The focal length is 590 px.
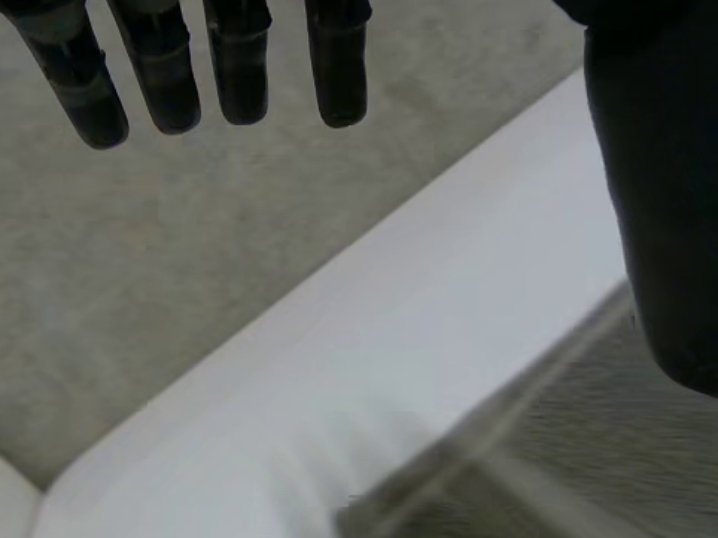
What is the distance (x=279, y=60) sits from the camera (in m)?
0.64

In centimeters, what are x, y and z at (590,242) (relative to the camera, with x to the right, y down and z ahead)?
(16.7, -1.9, 42.6)

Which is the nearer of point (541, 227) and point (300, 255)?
point (541, 227)

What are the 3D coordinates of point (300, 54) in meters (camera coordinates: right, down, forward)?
(-0.064, -0.233, 0.646)

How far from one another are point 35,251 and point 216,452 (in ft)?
0.98

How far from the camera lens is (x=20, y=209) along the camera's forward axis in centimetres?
58.0

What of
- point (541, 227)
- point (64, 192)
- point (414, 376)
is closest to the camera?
point (414, 376)

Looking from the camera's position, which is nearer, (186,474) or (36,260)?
(186,474)

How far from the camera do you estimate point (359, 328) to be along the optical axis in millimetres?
509

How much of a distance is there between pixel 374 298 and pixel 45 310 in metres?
0.35

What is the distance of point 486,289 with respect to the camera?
449mm

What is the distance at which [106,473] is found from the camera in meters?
0.56

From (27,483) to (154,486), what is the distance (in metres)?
0.22

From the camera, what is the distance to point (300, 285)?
678 mm

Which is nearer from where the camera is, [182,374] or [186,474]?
[186,474]

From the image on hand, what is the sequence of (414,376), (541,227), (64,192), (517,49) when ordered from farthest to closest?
(517,49) → (64,192) → (541,227) → (414,376)

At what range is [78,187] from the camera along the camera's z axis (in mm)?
594

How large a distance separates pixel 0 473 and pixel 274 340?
12.21 inches

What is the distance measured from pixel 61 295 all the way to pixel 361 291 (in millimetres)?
316

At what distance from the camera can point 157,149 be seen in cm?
61.3

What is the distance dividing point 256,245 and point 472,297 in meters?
0.30

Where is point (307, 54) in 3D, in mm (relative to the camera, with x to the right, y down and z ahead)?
(-57, -234, 648)

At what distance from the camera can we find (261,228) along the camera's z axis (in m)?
0.66
